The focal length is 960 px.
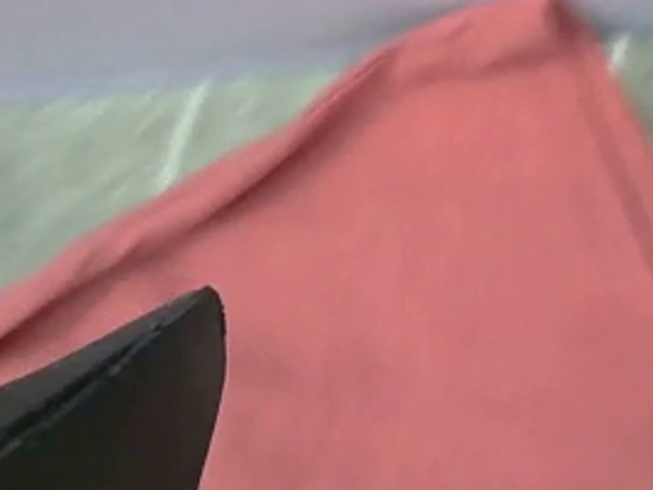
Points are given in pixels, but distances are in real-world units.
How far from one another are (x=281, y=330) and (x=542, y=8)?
0.134 m

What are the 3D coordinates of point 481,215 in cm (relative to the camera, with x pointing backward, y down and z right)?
(-30.7, -0.9, 5.0)

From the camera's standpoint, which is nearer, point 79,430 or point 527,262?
point 79,430

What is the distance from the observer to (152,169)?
350 mm

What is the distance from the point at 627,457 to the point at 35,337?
0.671 feet

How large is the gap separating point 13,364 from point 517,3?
211 millimetres

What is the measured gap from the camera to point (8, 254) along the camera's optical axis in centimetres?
36.3

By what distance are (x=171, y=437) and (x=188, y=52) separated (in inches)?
8.84

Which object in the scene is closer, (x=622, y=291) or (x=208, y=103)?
(x=622, y=291)

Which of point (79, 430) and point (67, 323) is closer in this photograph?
point (79, 430)

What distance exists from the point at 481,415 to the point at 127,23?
0.542 ft

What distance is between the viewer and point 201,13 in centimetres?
30.5

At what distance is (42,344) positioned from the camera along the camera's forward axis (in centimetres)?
35.3

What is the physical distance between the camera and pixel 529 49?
31.1cm

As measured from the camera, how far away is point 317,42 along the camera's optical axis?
1.069 feet

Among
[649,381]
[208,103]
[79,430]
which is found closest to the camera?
[79,430]

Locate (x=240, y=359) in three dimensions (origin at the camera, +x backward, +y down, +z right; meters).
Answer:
(-0.327, 0.037, -0.027)

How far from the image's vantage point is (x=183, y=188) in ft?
1.129

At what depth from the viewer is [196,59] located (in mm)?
344

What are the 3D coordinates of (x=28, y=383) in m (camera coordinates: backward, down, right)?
(-0.113, 0.015, -0.032)

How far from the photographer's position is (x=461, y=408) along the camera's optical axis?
11.82 inches

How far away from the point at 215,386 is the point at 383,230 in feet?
0.565

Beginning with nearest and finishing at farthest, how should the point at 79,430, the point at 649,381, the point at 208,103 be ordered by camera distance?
the point at 79,430 < the point at 649,381 < the point at 208,103
